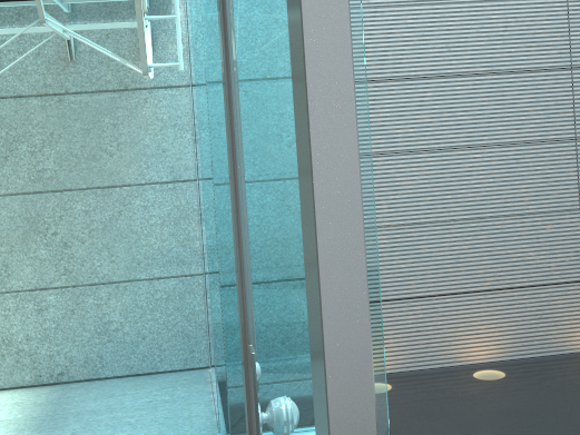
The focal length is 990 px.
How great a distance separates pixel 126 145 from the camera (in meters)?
4.18

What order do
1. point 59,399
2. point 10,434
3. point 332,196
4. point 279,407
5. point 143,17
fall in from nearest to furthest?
point 332,196, point 279,407, point 143,17, point 10,434, point 59,399

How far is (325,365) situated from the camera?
57 centimetres

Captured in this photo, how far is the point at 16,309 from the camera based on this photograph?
13.8ft

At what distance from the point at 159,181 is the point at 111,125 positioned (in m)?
0.31

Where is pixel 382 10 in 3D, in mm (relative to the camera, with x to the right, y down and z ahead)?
(388, -867, 4071)

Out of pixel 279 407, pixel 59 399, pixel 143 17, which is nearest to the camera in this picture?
pixel 279 407

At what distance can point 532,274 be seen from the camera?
427cm

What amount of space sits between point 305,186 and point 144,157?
144 inches

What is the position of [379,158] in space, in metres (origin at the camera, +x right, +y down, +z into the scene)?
(0.37, -0.25, 4.14)

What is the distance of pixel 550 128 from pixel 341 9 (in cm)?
384

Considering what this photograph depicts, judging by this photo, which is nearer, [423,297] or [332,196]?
[332,196]

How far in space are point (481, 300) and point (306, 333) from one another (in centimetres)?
366

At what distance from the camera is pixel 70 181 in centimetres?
417

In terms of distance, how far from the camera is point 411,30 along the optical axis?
4.09 metres

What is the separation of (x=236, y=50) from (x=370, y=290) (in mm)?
1343

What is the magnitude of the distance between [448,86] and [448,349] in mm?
1126

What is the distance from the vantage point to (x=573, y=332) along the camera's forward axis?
433 centimetres

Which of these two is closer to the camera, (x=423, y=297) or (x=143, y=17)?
(x=143, y=17)

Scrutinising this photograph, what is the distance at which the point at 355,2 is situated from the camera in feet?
7.70

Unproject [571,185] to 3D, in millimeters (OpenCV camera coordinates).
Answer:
(1225, -140, 4263)

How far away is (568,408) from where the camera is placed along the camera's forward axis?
364cm

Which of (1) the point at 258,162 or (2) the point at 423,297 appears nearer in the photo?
(1) the point at 258,162
